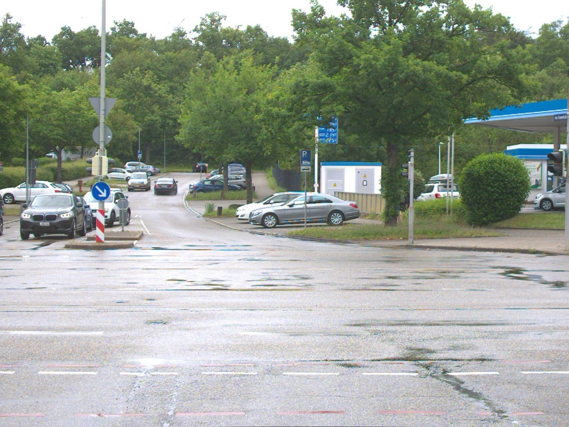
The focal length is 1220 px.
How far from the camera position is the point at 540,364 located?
11.5 meters

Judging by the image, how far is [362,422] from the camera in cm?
838

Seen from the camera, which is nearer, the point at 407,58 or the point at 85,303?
the point at 85,303

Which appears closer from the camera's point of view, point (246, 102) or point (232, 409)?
point (232, 409)

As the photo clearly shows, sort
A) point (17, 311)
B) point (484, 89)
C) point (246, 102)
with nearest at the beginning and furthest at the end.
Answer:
point (17, 311) < point (484, 89) < point (246, 102)

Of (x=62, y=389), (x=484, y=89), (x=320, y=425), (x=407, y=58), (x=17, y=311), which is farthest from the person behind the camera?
(x=484, y=89)

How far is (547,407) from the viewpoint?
360 inches

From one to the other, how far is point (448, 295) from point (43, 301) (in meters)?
6.47

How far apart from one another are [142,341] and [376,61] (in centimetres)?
2905

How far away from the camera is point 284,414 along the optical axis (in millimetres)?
8655

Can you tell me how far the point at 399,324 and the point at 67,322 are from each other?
13.1 ft

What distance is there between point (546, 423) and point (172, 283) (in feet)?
44.5

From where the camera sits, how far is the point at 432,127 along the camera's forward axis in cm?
4576

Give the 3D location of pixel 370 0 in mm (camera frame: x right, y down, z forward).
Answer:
(3082, -7563, 43601)

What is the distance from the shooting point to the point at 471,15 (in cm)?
4314

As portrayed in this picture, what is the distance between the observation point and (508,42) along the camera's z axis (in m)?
42.6

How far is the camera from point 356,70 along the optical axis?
4665 centimetres

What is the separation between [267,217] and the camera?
55.3 meters

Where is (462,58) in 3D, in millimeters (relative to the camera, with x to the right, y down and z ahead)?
(6410, -5550, 43754)

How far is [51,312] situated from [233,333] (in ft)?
10.9

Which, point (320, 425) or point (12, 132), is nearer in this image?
point (320, 425)

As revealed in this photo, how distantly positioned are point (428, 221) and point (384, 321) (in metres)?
31.8

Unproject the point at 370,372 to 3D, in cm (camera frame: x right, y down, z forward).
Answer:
(80, 145, 1121)
